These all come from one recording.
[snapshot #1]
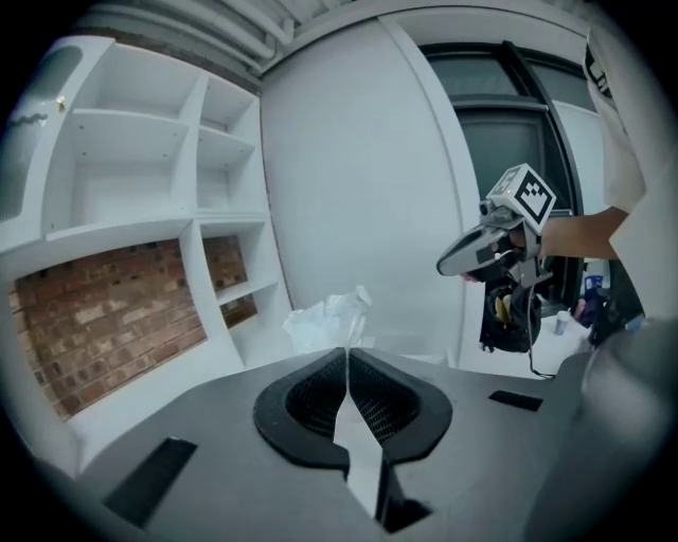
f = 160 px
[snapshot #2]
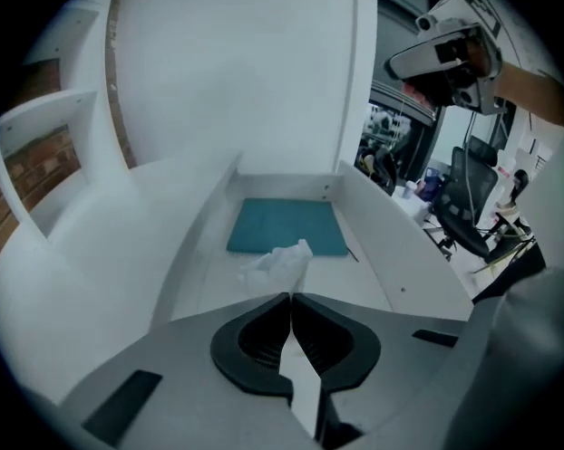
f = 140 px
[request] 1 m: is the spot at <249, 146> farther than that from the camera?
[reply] No.
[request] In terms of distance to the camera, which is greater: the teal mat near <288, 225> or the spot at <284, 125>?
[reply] The spot at <284, 125>.
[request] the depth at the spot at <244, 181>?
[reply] 0.328 m.
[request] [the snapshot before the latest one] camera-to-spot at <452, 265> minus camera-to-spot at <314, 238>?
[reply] -0.710 m.
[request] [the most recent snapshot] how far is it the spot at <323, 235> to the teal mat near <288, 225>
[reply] 0.075 m.
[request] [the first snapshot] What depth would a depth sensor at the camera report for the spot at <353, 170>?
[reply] 0.737 m.
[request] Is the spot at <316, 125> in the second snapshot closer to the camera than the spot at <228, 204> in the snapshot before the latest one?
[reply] Yes.
